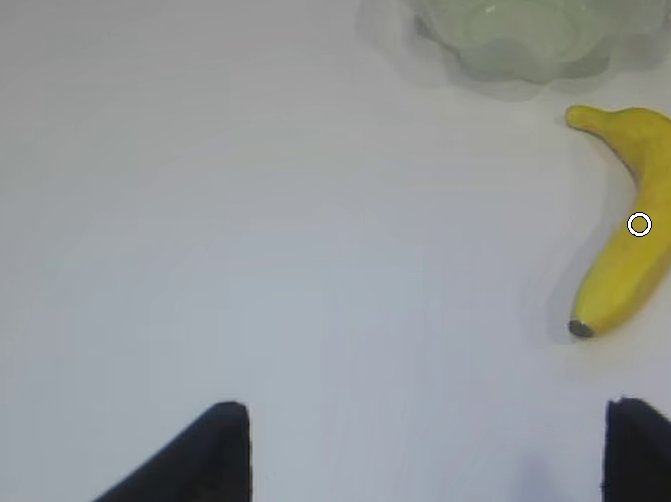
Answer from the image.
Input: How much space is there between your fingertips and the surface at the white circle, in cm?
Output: about 32.3 centimeters
